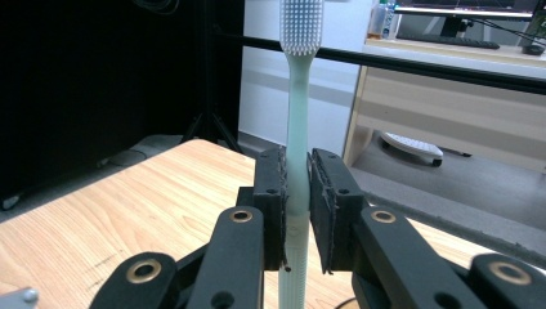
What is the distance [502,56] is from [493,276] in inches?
56.90

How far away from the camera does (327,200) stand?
0.081 meters

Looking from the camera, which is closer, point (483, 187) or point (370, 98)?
point (370, 98)

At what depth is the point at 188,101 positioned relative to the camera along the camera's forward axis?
1744mm

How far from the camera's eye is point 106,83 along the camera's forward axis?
1.314 meters

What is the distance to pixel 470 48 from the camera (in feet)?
4.321

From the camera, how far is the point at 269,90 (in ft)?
5.600

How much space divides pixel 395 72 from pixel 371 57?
36.3 cm

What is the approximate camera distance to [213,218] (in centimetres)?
36.9

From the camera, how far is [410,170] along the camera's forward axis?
1811 mm

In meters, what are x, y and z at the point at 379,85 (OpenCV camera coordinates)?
(0.532, -0.343, 1.393)

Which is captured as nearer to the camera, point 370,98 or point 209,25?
point 209,25

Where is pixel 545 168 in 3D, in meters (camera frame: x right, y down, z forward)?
(1.148, 0.058, 1.171)

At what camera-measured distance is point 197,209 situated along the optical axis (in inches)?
15.07

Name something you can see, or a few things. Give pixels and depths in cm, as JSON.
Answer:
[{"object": "toothbrush", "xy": [300, 110], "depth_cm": 9.7}]

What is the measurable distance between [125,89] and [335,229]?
5.120ft

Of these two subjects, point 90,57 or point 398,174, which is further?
point 398,174

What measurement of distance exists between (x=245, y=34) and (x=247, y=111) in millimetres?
495
